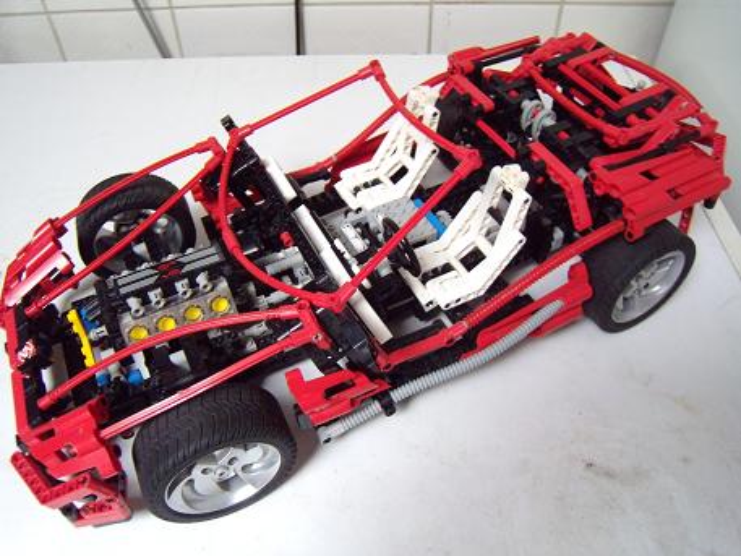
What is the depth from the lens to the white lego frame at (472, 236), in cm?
37.7
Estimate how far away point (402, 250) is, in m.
0.356
